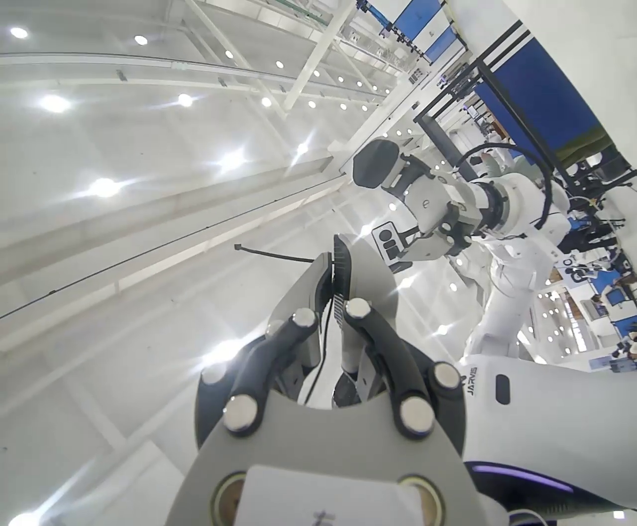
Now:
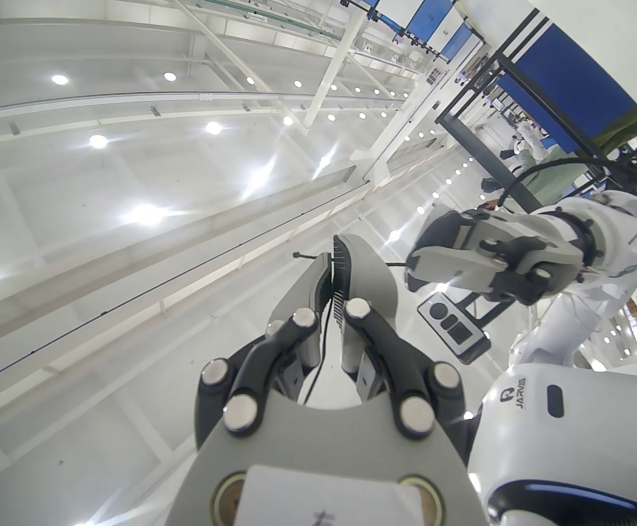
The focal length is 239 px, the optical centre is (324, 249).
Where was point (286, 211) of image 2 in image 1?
[259, 196]
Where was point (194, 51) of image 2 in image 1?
[171, 16]
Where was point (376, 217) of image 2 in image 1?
[350, 210]
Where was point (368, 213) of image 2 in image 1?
[341, 205]
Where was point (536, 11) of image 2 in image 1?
[519, 23]
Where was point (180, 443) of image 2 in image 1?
[134, 430]
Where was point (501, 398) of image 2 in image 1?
hidden
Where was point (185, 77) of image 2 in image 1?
[158, 42]
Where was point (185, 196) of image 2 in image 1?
[150, 170]
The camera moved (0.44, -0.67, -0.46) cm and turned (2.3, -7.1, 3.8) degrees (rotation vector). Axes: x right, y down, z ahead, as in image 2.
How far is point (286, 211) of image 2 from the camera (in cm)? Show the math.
Same point in image 1: (259, 196)
Lens distortion: small
With the camera's turn undone = (259, 196) rotated by (-2.3, 7.1, -3.8) degrees = (287, 211)
Shift in x = 287 - 286 = 1 px, too small to triangulate
Estimated depth ≈ 483.3 cm
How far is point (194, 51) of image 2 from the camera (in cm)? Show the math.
Same point in image 1: (171, 16)
Lens distortion: too large to triangulate
Estimated depth ≈ 387.1 cm
